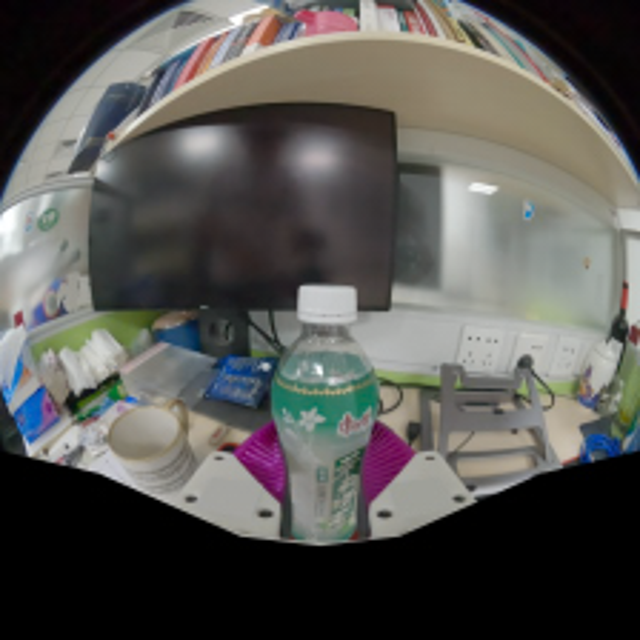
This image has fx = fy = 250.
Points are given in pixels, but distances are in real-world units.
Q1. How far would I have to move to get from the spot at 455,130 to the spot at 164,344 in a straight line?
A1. They're about 66.0 cm apart.

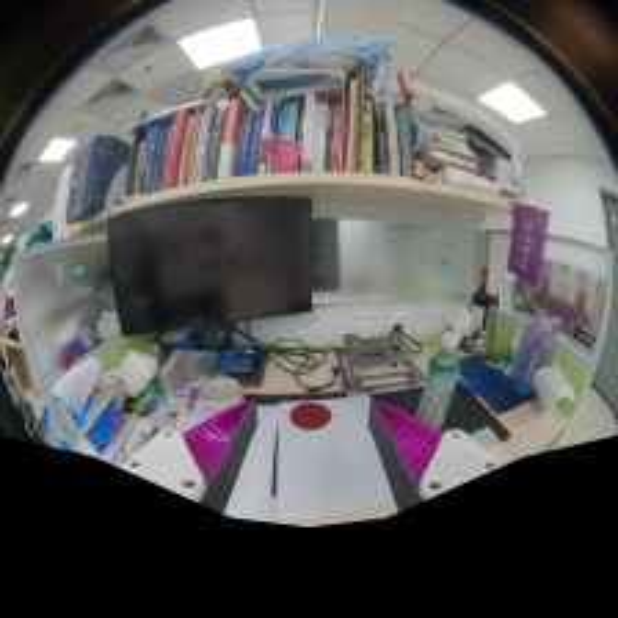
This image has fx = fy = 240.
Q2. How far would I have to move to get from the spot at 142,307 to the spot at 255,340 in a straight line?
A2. They're about 35.3 cm apart.

